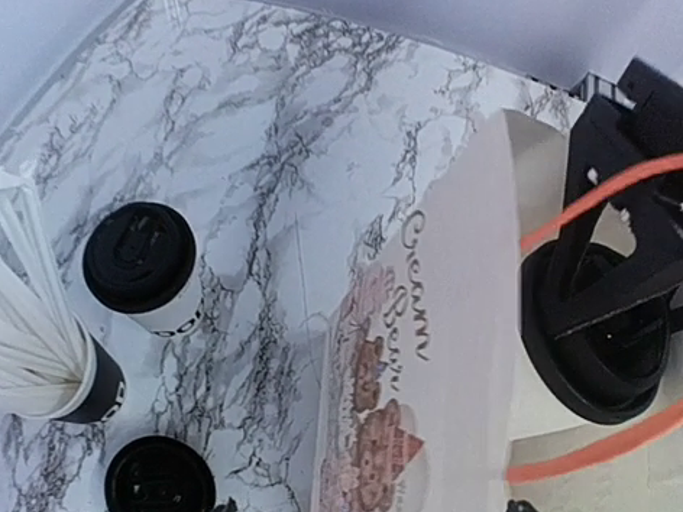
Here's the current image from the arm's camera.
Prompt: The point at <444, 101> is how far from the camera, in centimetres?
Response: 58.0 cm

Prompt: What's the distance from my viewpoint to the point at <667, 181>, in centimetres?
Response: 13.4 cm

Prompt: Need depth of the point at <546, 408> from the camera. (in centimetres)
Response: 18.6 cm

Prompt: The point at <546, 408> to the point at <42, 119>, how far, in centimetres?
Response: 64.5 cm

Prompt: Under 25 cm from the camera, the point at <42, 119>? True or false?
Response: False

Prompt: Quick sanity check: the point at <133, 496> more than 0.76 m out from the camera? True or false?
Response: False

